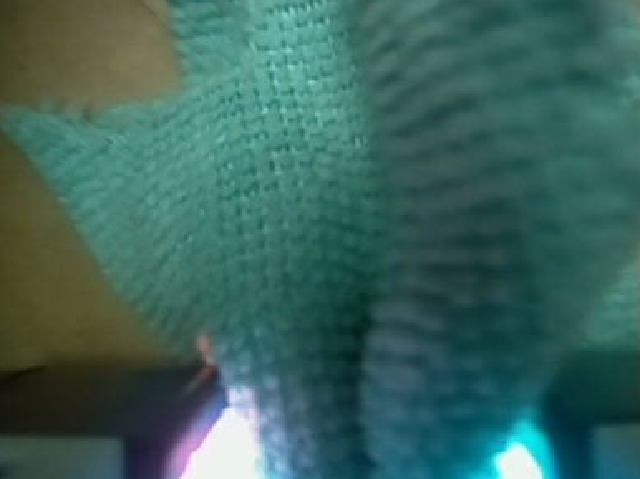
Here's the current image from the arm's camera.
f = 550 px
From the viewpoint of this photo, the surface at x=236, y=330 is 2.8 inches away.
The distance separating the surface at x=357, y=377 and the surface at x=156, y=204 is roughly 1.3 inches.
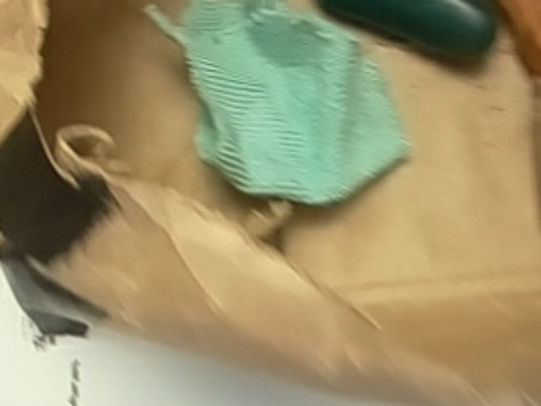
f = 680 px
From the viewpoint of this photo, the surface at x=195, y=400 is 9.7 inches away.
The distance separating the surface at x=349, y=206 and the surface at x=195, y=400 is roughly 3.7 inches.
